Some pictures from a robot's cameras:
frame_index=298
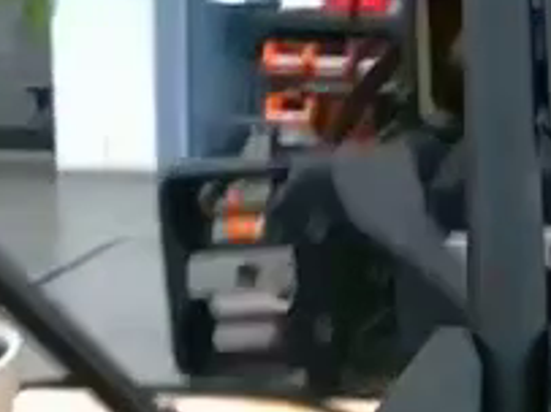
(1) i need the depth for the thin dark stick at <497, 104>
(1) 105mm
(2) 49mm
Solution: 1
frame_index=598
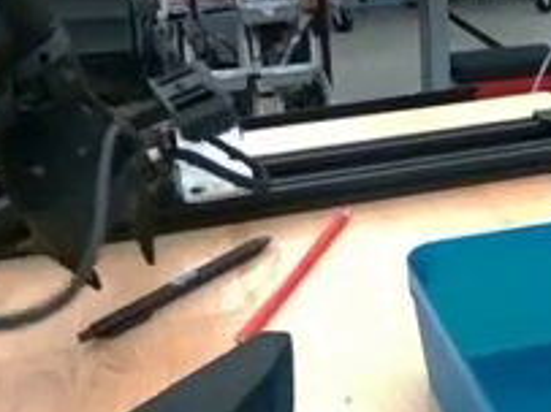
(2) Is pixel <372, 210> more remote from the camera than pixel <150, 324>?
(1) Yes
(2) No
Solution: 1
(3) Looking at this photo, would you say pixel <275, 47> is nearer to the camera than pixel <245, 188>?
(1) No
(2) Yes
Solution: 1
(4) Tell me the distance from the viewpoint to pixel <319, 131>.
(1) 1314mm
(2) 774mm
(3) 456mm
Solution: 2
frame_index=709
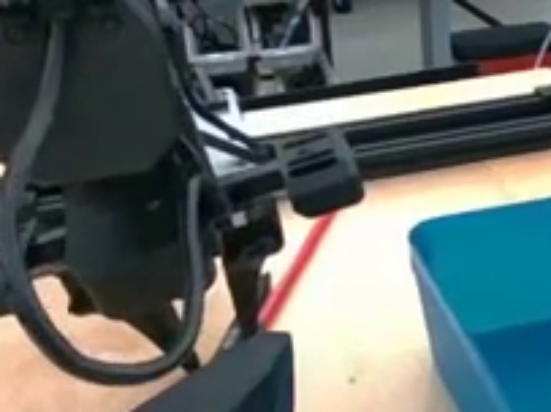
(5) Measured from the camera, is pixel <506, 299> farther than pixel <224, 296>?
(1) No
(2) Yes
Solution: 1
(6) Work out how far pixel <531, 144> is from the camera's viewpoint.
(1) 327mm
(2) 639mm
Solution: 2
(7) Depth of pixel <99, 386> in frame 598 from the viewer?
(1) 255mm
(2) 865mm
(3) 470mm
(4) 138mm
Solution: 3
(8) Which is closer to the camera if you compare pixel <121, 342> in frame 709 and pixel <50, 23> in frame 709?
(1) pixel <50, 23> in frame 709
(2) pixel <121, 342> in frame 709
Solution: 1
